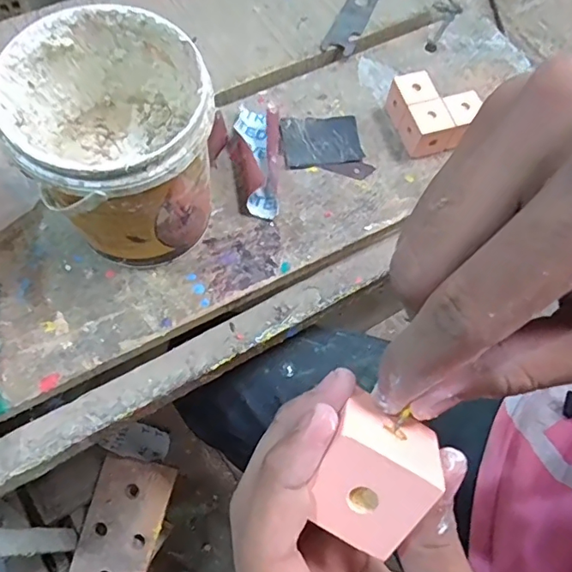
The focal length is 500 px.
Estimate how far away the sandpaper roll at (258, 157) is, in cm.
41.6
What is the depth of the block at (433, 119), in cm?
43.1
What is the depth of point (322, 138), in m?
0.434
